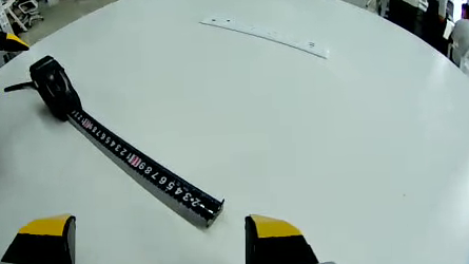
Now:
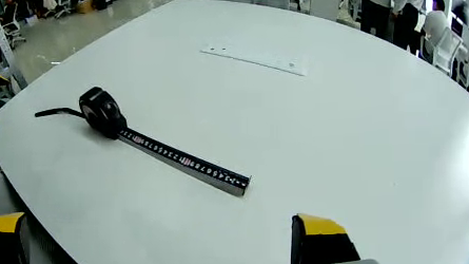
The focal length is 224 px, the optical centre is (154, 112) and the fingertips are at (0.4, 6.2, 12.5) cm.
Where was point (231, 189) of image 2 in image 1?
[190, 216]
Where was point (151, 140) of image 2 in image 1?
[100, 127]
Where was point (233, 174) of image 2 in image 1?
[197, 192]
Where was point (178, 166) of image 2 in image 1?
[124, 166]
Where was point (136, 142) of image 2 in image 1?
[84, 126]
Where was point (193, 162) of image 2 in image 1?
[144, 163]
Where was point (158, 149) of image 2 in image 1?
[105, 139]
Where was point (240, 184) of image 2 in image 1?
[206, 210]
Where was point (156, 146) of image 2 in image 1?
[104, 134]
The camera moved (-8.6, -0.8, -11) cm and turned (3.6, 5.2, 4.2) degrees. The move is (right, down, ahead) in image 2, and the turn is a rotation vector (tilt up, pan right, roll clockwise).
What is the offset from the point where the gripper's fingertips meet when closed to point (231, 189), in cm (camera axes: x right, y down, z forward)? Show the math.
In image 1: (190, 216)
Lens distortion: too large to triangulate
Depth by eye ≈ 29.0 cm
Right of the camera ≈ 11.0 cm
Down from the camera ≈ 10.9 cm
Offset = (right, down, depth) − fingertips = (11.0, 10.9, 29.0) − (0.4, 6.2, 12.5) = (10.6, 4.7, 16.5) cm
Between the fingers? no
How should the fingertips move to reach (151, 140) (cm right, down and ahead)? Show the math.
In image 1: (100, 127)
Lens distortion: small
Corrected for the turn = (100, 127) rotated by (-3.6, -5.2, -4.2) degrees = (79, 147)
Shift in x = 79 − 151 = -72 px
Pixels from centre = 79 − 154 = -75 px
Depth = (focal length × move right − pixels from centre × move ahead) / shift = (224 × (-8.6) − (-75) × (-11)) / (-72) = (-1926.4 − 825) / (-72) = -2751.4 / (-72) = 38.2 cm
Right of the camera = (x − centre x) × depth / focal length = (151 − 154) × 38.2 / 224 = -0.5 cm
Down from the camera = (y − centre y) × depth / focal length = (140 − 112) × 38.2 / 224 = 4.8 cm
Offset = (right, down, depth) − fingertips = (-0.5, 4.8, 38.2) − (0.4, 6.2, 12.5) = (-0.9, -1.4, 25.7) cm
Between the fingers? no
